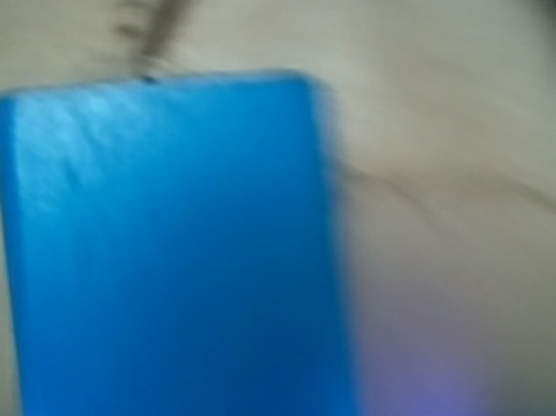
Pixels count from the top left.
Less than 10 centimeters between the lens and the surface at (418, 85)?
yes
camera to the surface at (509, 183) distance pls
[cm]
The depth is 8.5 centimeters.
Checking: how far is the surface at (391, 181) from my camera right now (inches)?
About 3.3 inches.
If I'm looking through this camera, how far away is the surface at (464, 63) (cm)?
It's about 8.8 centimeters away.
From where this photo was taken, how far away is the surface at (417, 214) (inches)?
Roughly 3.3 inches from the viewpoint.
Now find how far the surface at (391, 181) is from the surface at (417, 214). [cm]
approx 0.6 centimeters
